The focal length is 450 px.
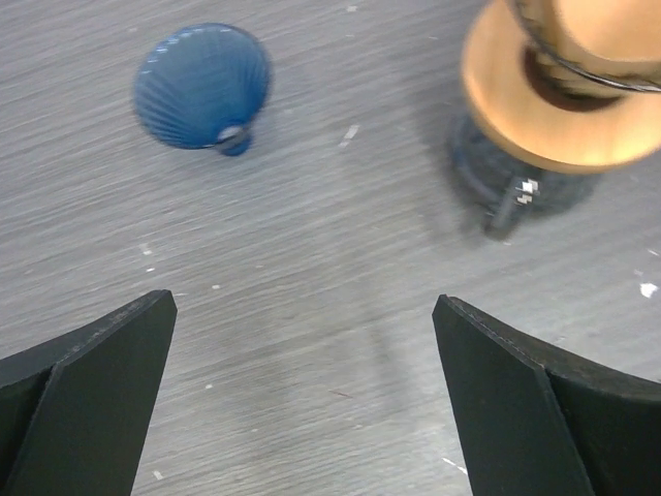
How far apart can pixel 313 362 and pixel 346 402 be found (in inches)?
1.41

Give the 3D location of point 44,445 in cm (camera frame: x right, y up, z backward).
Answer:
(-5.0, -3.4, -7.4)

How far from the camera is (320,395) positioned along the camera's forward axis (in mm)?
313

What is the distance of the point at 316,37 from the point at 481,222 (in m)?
0.212

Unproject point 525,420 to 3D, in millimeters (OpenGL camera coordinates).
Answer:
(38, -34, -89)

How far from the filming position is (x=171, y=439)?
311 millimetres

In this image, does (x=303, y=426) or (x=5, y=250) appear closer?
(x=303, y=426)

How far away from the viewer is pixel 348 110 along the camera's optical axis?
368mm

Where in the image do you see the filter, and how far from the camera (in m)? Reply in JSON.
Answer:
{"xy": [636, 35], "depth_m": 0.168}

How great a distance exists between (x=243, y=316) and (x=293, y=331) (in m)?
0.040

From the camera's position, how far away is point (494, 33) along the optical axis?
0.253m

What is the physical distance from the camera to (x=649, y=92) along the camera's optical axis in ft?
0.600

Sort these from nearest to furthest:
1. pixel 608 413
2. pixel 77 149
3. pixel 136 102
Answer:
1. pixel 608 413
2. pixel 136 102
3. pixel 77 149

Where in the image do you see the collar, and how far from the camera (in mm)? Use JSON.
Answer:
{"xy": [573, 118], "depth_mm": 238}

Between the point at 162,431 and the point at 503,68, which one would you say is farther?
the point at 162,431

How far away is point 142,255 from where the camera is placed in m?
0.348

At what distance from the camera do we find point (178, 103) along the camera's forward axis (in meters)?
0.323

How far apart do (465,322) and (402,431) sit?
21.1 cm

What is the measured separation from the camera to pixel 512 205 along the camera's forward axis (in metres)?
0.264
